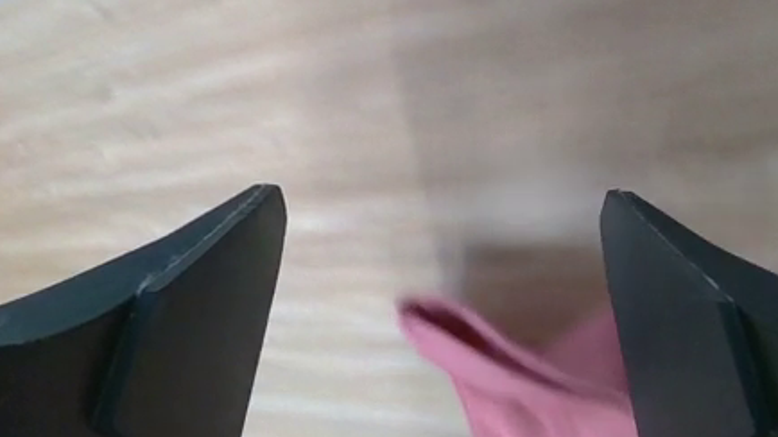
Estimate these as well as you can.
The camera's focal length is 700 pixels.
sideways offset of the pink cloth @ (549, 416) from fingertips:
Right by 2.9 centimeters.
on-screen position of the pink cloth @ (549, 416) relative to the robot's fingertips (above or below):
Below.
